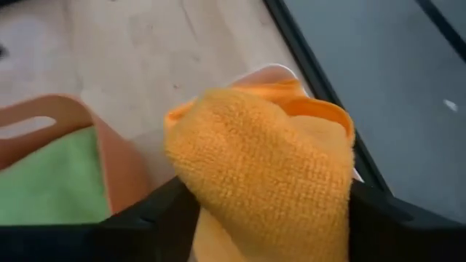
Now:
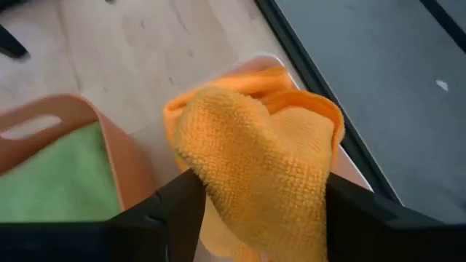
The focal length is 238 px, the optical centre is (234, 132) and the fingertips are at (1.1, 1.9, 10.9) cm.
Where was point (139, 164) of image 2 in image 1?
[135, 171]
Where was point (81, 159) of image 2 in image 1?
[74, 162]
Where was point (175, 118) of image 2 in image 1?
[175, 126]
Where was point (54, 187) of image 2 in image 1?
[42, 191]
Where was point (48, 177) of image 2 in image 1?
[37, 180]
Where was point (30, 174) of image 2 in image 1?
[17, 176]
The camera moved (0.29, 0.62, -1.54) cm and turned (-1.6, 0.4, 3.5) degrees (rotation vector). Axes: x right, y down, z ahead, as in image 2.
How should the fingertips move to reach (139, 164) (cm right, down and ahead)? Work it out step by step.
In image 1: (135, 171)
Lens distortion: small
With the camera's turn undone = (135, 171) rotated by (1.6, -0.4, -3.5) degrees = (136, 170)
Parallax in y = 170 - 164 = 6 px, too small to triangulate
Estimated depth: about 27.0 cm
Right of the camera = (x - centre x) * depth / focal length = (139 - 234) * 27.0 / 238 = -10.8 cm
Down from the camera = (y - centre y) * depth / focal length = (164 - 132) * 27.0 / 238 = 3.6 cm
Offset = (right, down, depth) - fingertips = (-10.8, 3.6, 27.0) - (1.1, 1.9, 10.9) = (-11.9, 1.7, 16.1) cm
Between the fingers? no
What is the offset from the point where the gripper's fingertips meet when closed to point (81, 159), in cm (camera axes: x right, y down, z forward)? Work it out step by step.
In image 1: (74, 162)
Lens distortion: small
With the camera's turn undone = (74, 162) rotated by (1.6, -0.4, -3.5) degrees = (74, 165)
Parallax in x = 74 - 81 = -7 px, too small to triangulate
Estimated depth: about 25.2 cm
Right of the camera = (x - centre x) * depth / focal length = (81 - 234) * 25.2 / 238 = -16.2 cm
Down from the camera = (y - centre y) * depth / focal length = (159 - 132) * 25.2 / 238 = 2.9 cm
Offset = (right, down, depth) - fingertips = (-16.2, 2.9, 25.2) - (1.1, 1.9, 10.9) = (-17.3, 1.0, 14.3) cm
Between the fingers? no
